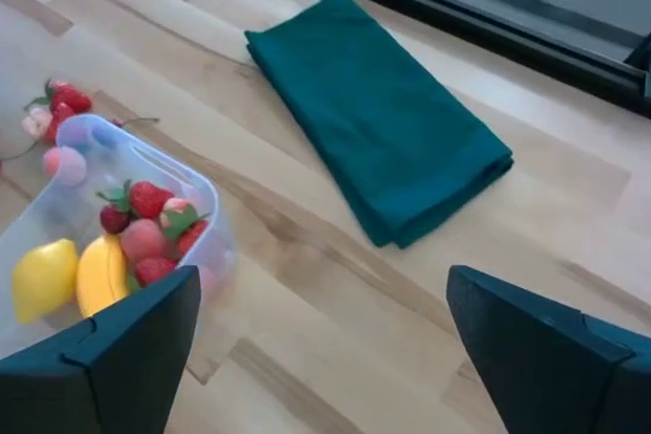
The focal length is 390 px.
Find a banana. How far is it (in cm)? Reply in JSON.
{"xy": [103, 274], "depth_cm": 27.0}
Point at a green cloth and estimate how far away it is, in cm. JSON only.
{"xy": [379, 134], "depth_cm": 31.9}
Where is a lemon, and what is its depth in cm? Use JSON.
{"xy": [42, 277], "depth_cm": 27.0}
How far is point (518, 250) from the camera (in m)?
0.280
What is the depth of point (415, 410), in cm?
24.9
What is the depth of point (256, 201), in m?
0.318
